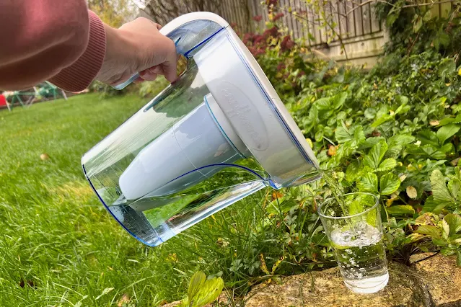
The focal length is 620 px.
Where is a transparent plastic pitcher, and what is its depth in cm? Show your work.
Position in the image: (198, 140)
Edges: (118, 220), (263, 73)
Apparent span = √((263 − 118)² + (220 − 73)²) = 206 px
Actual span ≈ 25.7 cm
Distance = focal length × actual span / apparent span = 620 × 25.7 / 206 = 77.3 cm
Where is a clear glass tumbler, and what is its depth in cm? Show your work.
Position in the image: (357, 240)
Edges: (344, 194), (371, 292)
Apparent span = √((371 − 344)² + (292 − 194)²) = 102 px
Actual span ≈ 13.0 cm
Distance = focal length × actual span / apparent span = 620 × 13.0 / 102 = 79.0 cm
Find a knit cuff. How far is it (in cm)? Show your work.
Position in the image: (85, 60)
Edges: (68, 91), (103, 24)
Apparent span = √((103 − 68)² + (91 − 24)²) = 76 px
Actual span ≈ 8.8 cm
Distance = focal length × actual span / apparent span = 620 × 8.8 / 76 = 71.8 cm
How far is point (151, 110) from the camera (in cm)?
84.3
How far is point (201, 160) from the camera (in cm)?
74.8
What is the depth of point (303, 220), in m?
0.928
